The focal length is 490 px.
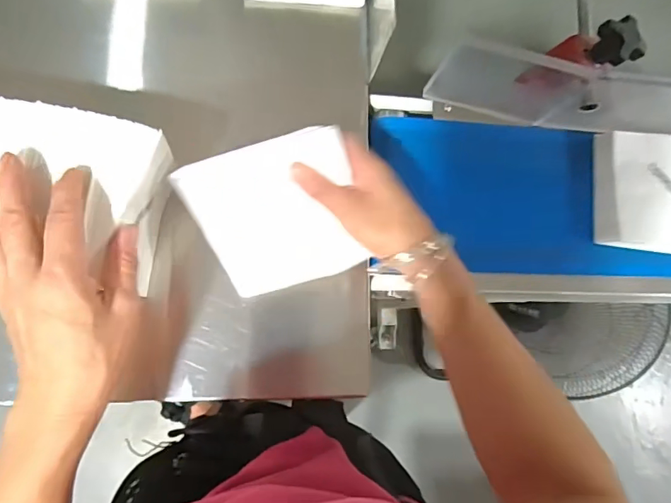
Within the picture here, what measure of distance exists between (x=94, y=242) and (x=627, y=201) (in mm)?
490

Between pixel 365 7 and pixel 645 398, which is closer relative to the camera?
pixel 365 7

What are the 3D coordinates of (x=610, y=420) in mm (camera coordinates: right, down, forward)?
(797, 489, 1413)

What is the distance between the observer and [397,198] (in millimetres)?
364

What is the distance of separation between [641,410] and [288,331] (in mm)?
1103

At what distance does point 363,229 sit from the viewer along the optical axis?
1.194 ft

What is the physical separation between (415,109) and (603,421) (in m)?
1.304

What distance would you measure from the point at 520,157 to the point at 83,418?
520 mm

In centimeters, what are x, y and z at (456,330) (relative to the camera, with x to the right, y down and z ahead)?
(9.0, 5.9, 36.2)

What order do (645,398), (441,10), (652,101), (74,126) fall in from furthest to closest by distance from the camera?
1. (441,10)
2. (645,398)
3. (652,101)
4. (74,126)

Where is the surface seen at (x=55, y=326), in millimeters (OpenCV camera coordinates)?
(-155, 42, 268)

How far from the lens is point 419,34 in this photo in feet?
5.228

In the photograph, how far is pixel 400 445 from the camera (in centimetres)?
127.4

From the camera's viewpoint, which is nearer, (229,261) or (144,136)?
(144,136)

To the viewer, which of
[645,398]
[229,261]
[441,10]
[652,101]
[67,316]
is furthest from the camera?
[441,10]

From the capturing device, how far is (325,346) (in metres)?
1.002

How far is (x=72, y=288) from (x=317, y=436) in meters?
0.275

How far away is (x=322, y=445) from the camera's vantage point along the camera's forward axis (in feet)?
1.462

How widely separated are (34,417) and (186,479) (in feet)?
0.717

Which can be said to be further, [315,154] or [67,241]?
[315,154]

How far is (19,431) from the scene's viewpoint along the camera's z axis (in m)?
0.275

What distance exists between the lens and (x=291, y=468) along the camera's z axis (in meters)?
0.404

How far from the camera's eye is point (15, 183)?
0.953 feet
